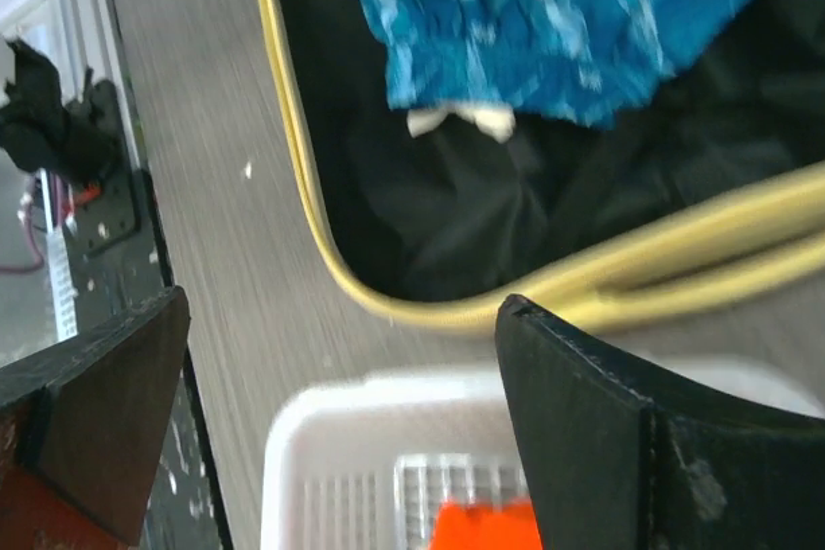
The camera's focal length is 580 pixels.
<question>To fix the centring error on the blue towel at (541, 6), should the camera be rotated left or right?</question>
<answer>right</answer>
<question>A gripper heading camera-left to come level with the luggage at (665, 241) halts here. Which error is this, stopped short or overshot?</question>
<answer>overshot</answer>
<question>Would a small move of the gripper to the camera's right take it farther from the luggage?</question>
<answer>no</answer>
